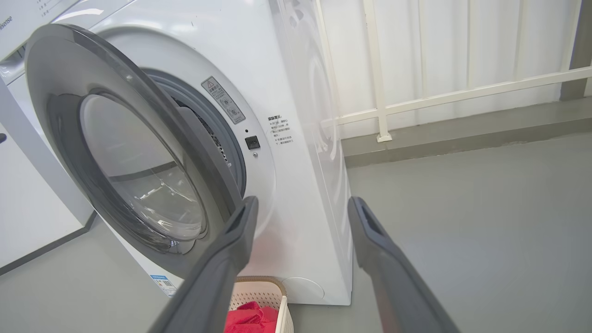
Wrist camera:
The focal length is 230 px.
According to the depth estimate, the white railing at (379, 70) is 910 millimeters from the camera.
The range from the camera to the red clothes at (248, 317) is 407 millimeters.
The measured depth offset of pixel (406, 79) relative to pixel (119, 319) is 300 millimeters.
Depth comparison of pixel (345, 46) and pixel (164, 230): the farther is pixel (345, 46).
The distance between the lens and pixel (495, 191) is 709 millimeters.
